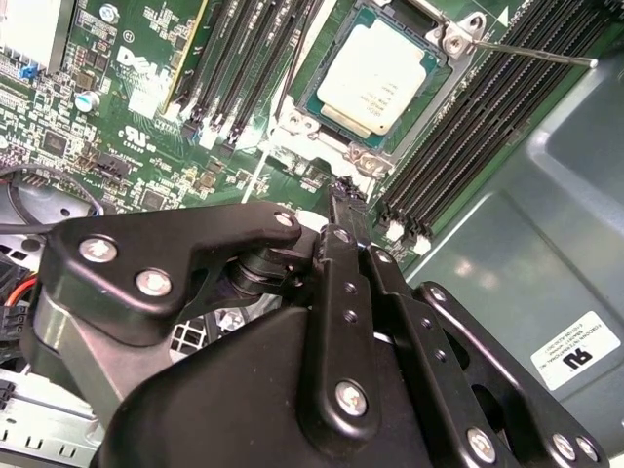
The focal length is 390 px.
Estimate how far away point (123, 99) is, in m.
0.198
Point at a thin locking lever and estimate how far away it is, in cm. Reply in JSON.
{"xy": [546, 56], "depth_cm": 13.6}
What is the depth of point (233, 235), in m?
0.096
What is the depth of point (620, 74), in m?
0.180
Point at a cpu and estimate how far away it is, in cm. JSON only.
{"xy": [376, 83], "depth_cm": 18.6}
